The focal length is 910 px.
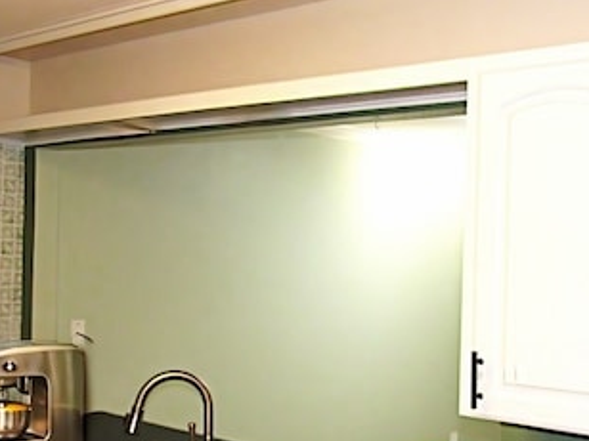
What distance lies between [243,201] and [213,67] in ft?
1.58

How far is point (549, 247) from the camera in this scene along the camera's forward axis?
180 centimetres

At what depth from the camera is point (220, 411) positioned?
315cm

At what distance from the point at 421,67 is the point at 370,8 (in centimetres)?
49

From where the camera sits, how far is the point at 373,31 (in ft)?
8.10

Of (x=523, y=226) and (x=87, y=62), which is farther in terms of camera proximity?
(x=87, y=62)

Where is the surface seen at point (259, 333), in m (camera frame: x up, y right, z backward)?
(-0.38, -0.12, -3.08)

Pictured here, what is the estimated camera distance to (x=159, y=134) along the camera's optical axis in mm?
3349

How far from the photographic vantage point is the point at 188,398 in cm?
330

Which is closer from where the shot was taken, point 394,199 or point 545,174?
point 545,174

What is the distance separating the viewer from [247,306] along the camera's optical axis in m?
3.11

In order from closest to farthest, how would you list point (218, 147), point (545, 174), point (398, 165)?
point (545, 174)
point (398, 165)
point (218, 147)

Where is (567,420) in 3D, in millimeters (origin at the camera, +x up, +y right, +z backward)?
(-401, 544, -1770)

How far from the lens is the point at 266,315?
3055 millimetres

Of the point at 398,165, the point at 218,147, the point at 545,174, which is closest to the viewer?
the point at 545,174

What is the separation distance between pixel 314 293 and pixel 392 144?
0.55 metres

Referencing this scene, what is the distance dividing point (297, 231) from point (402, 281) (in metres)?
0.44

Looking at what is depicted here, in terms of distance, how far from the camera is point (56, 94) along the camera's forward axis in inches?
141

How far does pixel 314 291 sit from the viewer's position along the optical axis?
2927mm

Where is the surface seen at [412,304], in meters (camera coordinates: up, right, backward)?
(-0.25, 0.35, -2.68)

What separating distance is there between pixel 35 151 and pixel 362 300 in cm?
164

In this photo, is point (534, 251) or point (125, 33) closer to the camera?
point (534, 251)

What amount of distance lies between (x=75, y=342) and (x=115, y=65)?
1.12 meters
